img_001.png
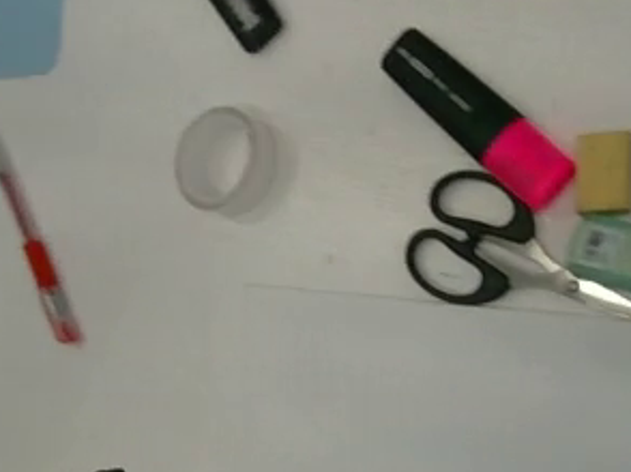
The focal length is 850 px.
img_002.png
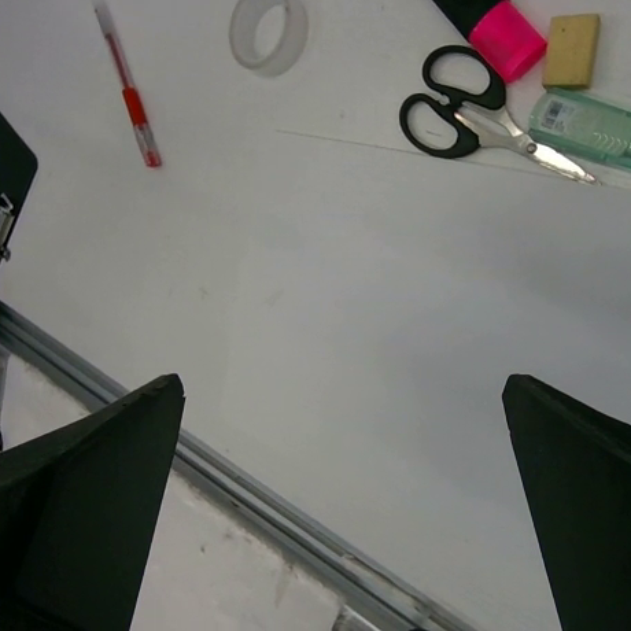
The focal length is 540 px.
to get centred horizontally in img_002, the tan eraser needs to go left.
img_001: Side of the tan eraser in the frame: right.
